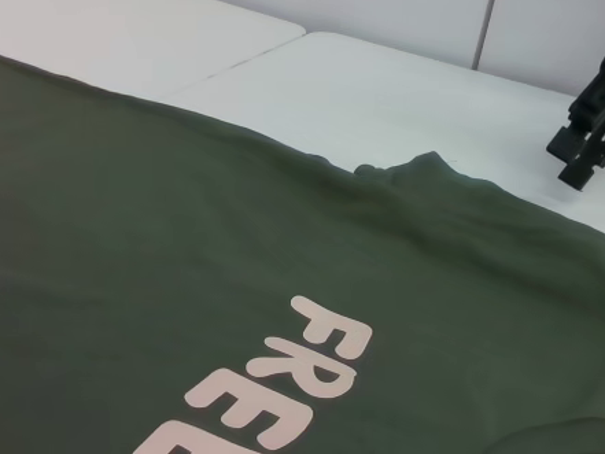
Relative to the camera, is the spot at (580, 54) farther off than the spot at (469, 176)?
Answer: Yes.
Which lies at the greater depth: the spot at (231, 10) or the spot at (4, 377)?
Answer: The spot at (231, 10).
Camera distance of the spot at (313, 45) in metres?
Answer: 0.857 metres.
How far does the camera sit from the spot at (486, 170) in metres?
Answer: 0.640 metres.
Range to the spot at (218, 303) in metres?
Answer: 0.435 metres.
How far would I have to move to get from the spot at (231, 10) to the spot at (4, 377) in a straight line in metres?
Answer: 0.636 metres.
